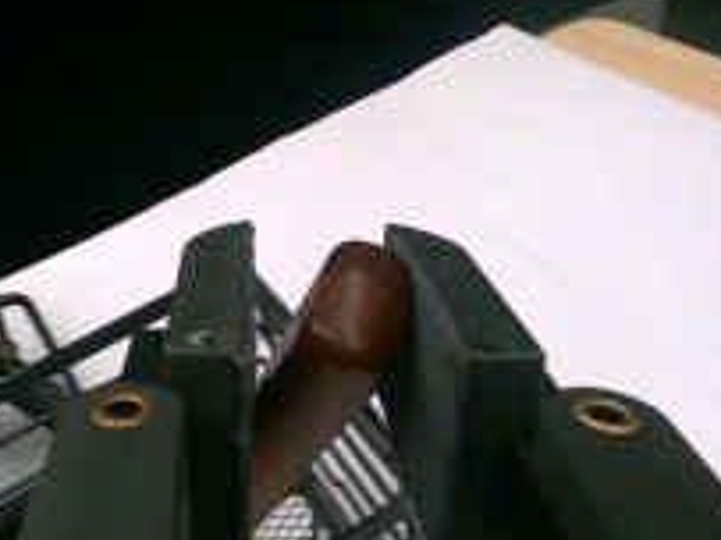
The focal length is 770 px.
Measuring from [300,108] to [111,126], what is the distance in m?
0.295

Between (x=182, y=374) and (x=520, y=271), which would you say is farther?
(x=520, y=271)

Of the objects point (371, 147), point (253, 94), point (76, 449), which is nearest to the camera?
point (76, 449)

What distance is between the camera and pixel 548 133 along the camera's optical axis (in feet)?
1.410

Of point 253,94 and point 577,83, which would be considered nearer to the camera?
point 577,83

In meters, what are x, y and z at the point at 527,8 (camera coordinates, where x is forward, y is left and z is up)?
(1.320, -0.273, 0.436)

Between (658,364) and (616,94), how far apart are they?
19.0 cm

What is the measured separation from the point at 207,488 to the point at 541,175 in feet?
1.162

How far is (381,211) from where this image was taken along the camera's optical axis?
39.9 centimetres

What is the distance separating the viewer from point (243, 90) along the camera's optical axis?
1.064m

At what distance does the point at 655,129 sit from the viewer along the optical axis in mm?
423

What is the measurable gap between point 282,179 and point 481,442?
36.1 centimetres

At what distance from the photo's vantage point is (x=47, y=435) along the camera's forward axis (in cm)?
32.5

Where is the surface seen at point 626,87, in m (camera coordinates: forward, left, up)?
(0.455, -0.147, 0.103)

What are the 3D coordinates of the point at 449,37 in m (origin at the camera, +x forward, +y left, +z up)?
(1.249, -0.138, 0.372)

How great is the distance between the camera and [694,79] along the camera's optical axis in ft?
1.571

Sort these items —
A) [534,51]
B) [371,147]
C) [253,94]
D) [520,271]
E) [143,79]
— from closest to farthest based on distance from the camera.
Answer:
1. [520,271]
2. [371,147]
3. [534,51]
4. [143,79]
5. [253,94]

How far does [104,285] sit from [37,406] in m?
0.092

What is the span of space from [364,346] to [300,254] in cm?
29.5

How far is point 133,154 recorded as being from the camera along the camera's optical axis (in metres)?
1.009

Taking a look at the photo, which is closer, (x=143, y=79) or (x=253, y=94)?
(x=143, y=79)

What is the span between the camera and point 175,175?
3.503 feet

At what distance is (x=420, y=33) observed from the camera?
1.208 m
